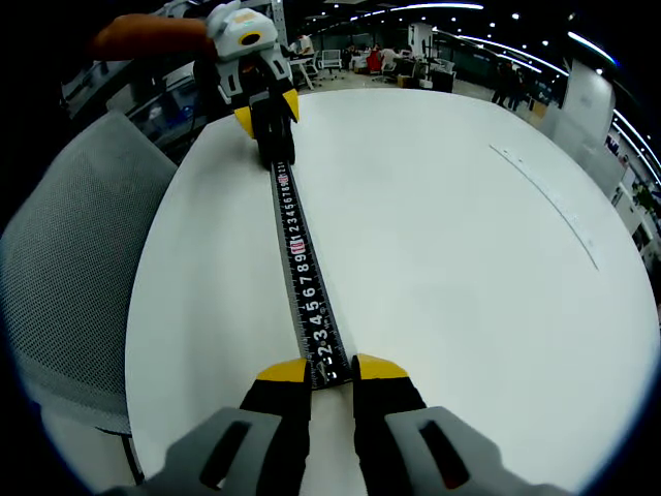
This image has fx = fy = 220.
Prompt: The tape measure: how wide?
Response: approximately 0.026 meters

